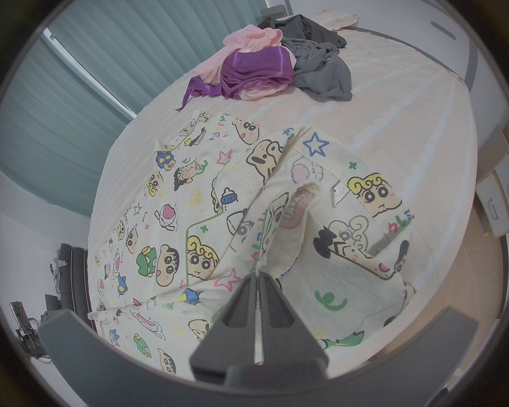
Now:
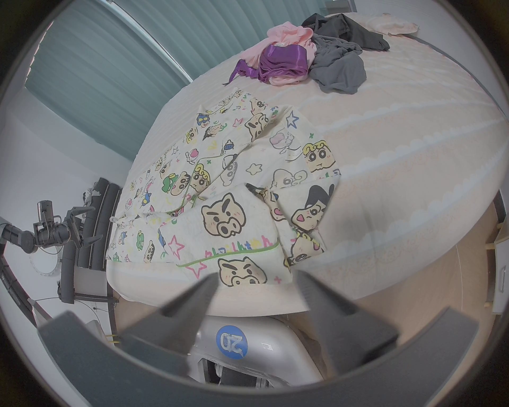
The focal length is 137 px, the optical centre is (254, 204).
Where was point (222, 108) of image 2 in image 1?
[187, 139]
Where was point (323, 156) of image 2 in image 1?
[384, 194]
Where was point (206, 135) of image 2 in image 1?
[178, 182]
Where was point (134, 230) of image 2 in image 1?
[125, 330]
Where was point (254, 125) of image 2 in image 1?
[262, 159]
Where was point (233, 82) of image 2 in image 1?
[188, 105]
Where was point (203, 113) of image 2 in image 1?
[162, 150]
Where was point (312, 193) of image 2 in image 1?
[400, 250]
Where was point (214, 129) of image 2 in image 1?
[186, 170]
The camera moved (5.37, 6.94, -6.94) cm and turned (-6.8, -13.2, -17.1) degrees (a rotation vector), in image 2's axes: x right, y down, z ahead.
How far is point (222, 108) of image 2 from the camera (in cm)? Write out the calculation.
Same point in image 1: (187, 139)
Lens distortion: too large to triangulate
Depth ≈ 31.1 cm
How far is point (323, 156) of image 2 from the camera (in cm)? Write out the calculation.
Same point in image 1: (384, 194)
Lens distortion: too large to triangulate
Depth ≈ 13.1 cm
